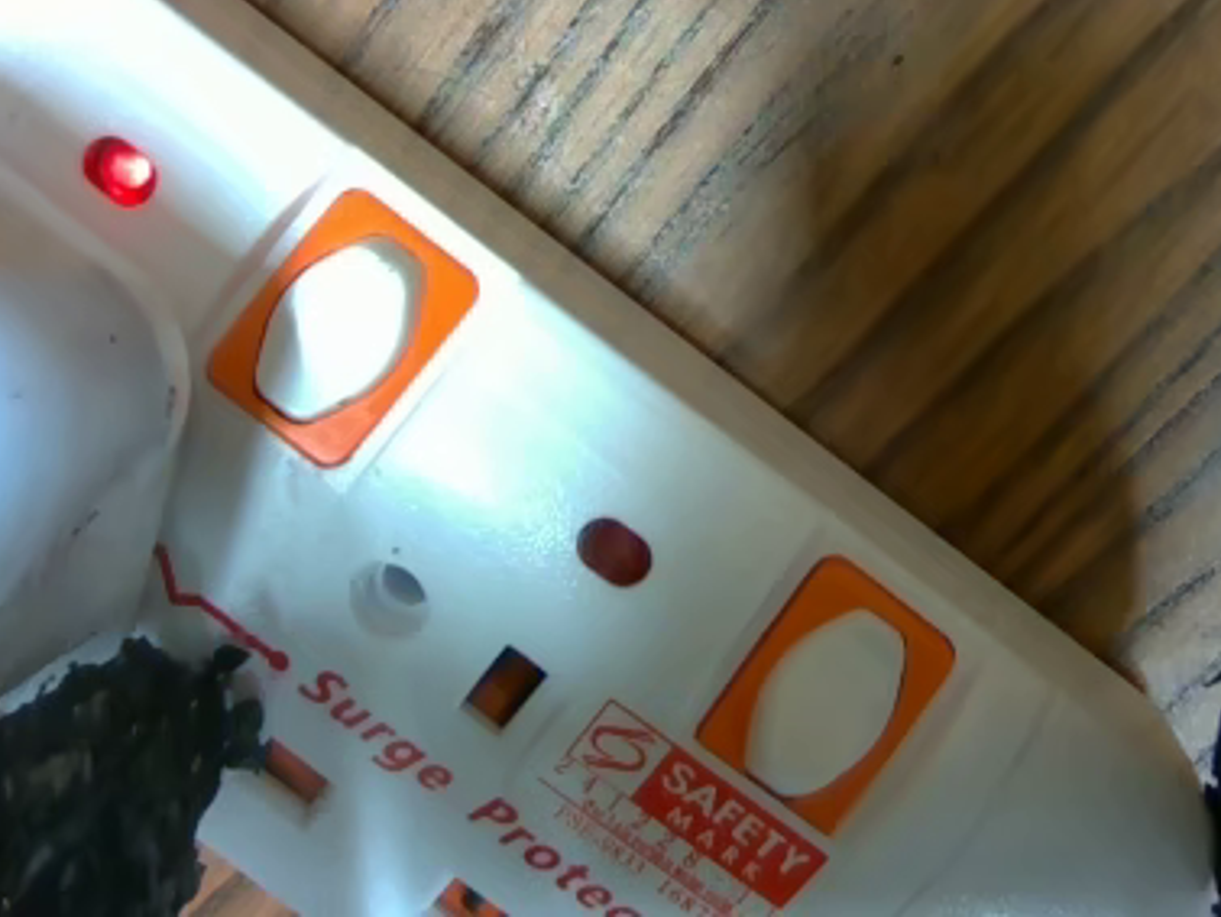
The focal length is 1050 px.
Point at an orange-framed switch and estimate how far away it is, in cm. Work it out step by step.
Position in the image: (837, 607)
Edge pixels: (762, 785), (895, 601)
Apparent span = √((895 - 762)² + (785 - 601)²) = 227 px
Physical span ≈ 2.0 cm
Depth = focal length · physical span / apparent span = 1050 · 2.0 / 227 = 9.3 cm
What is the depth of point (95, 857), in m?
0.081
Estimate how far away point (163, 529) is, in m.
0.097
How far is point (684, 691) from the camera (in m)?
0.095
